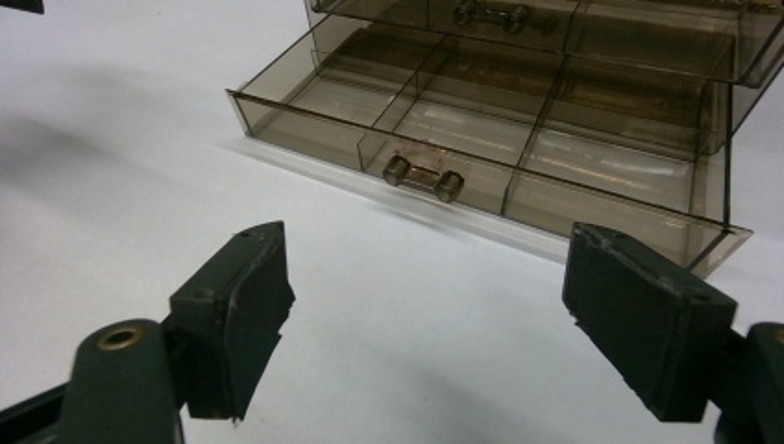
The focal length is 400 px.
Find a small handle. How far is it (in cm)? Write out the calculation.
Location: (444, 184)
Opposite edges: (384, 166), (460, 190)
Size in the image = √((460 − 384)² + (190 − 166)²) = 80 px
Actual size ≈ 3.5 cm
Depth = focal length × actual size ÷ size in the image = 400 × 3.5 ÷ 80 = 17.5 cm
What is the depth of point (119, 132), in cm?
24.0
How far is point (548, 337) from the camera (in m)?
0.142
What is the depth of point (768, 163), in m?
0.189
